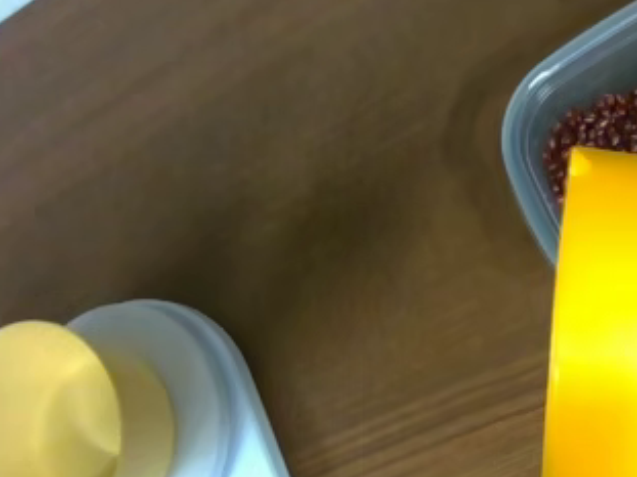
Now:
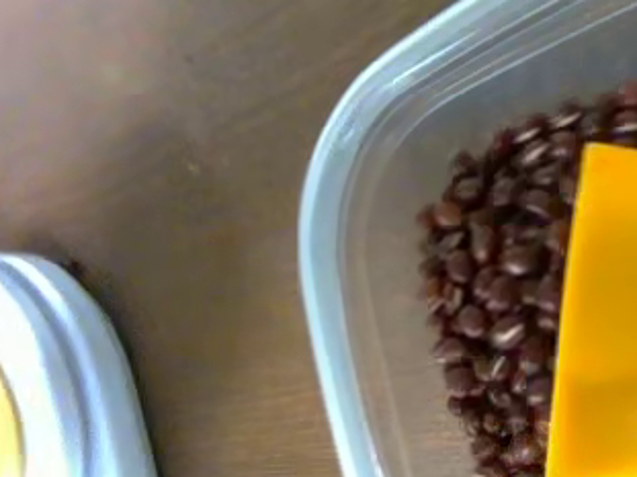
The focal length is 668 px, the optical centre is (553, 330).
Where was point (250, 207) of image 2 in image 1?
[356, 225]
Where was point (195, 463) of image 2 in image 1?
[312, 420]
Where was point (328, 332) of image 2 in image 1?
[523, 186]
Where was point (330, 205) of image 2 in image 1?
[517, 131]
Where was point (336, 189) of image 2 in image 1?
[520, 124]
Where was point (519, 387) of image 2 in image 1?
hidden
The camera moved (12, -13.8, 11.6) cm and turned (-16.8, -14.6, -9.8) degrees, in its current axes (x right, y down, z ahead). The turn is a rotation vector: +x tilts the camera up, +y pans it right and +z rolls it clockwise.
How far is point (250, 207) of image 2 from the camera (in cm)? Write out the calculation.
In image 1: (356, 225)
Lens distortion: small
With the camera's turn undone = (356, 225) rotated by (16.8, 14.6, 9.8) degrees = (561, -4)
Parallax in x = 561 - 250 = 311 px
Pixels from centre = 561 - 553 = 8 px
Depth = (focal length * move right - pixels from centre * move ahead) / parallax = (668 * 12 - 8 * 11.6) / 311 = (8016 - 92.8) / 311 = 7923.2 / 311 = 25.5 cm
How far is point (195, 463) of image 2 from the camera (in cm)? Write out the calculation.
In image 1: (312, 420)
Lens distortion: small
With the camera's turn undone = (312, 420) rotated by (16.8, 14.6, 9.8) degrees = (496, 197)
Parallax in x = 496 - 195 = 301 px
Pixels from centre = 496 - 553 = -57 px
Depth = (focal length * move right - pixels from centre * move ahead) / parallax = (668 * 12 - (-57) * 11.6) / 301 = (8016 - (-661.2)) / 301 = 8677.2 / 301 = 28.8 cm
